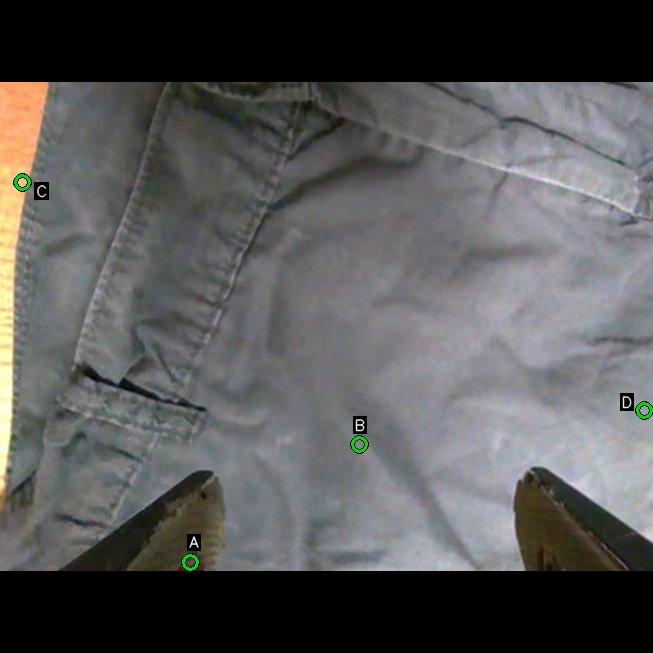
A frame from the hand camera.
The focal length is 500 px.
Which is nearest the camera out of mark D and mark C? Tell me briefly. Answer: Should be mark C.
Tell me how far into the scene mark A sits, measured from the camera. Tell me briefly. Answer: Estimated at 83 millimetres.
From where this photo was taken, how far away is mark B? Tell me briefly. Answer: 200 millimetres.
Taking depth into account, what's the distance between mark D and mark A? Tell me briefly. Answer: Somewhere around 224 millimetres.
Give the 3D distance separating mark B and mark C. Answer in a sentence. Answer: My estimate is 145 millimetres.
